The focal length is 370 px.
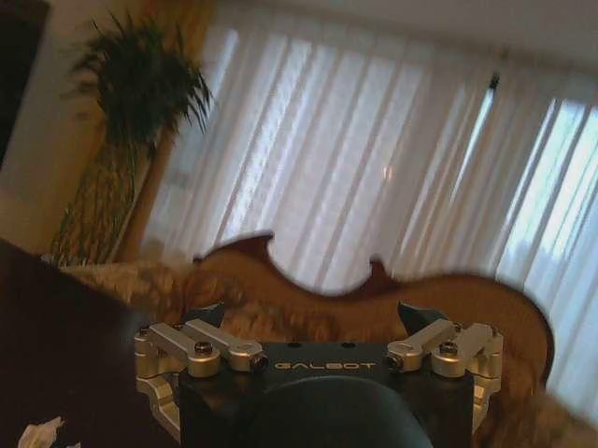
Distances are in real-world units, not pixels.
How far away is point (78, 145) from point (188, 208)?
34.24 inches

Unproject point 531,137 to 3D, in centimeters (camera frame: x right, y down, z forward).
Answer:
(133.2, -50.1, 204.7)

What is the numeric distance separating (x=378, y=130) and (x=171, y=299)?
1.56 m

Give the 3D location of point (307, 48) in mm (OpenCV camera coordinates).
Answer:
(81, -1181, 2407)

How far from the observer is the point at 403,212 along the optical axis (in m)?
2.21

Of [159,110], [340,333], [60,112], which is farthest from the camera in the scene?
[60,112]

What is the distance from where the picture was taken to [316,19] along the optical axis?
7.862 ft

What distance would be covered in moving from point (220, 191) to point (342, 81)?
3.599 feet

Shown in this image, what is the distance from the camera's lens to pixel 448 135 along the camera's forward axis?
216.1 cm

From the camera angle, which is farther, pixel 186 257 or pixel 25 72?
pixel 186 257

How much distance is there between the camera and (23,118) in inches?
85.06

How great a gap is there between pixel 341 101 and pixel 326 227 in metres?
0.81

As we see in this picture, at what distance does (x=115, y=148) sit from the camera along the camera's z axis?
189.0cm

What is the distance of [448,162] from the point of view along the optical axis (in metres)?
2.15

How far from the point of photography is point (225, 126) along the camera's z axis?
8.405ft

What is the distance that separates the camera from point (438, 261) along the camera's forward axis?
2.14 metres

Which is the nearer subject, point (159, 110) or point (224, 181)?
point (159, 110)

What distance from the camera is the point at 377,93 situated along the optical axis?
227.7 centimetres

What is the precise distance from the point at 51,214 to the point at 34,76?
3.031 feet

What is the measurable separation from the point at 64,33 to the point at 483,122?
2.54 m

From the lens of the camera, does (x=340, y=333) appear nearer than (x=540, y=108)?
Yes

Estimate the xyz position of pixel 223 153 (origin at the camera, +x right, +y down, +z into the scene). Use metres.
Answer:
(-0.502, -0.508, 2.553)

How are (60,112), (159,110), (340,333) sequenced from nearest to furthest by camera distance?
(340,333) → (159,110) → (60,112)
